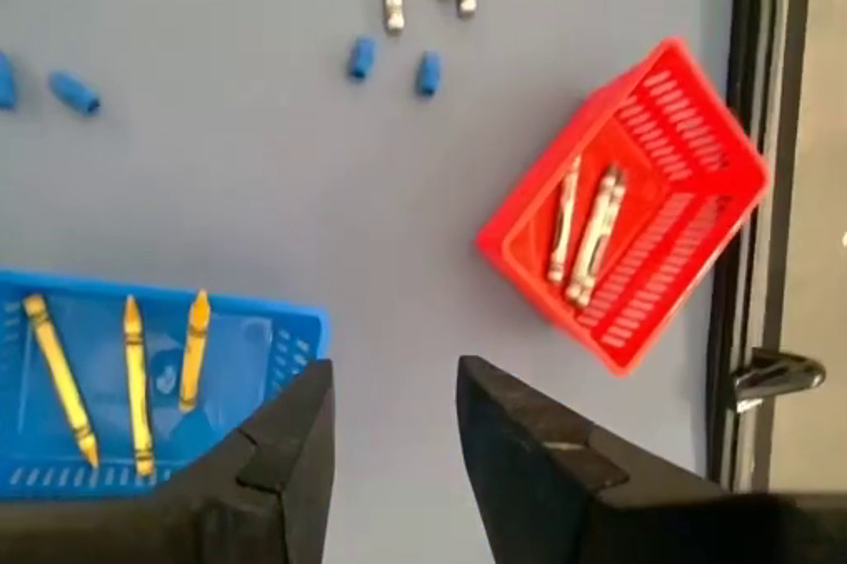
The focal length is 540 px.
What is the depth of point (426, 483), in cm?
33.5
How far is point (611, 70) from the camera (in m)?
0.340
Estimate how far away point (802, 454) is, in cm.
46.4
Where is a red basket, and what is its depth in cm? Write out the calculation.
Pixel: (652, 124)
Edges: (544, 313), (719, 100)
Span in the image = sqrt((719 - 544)^2 + (313 - 100)^2) = 276 px
Real span: about 15.2 cm
Depth = focal length * real span / span in the image = 540 * 15.2 / 276 = 29.7 cm
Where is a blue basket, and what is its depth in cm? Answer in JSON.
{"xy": [7, 456], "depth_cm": 25.8}
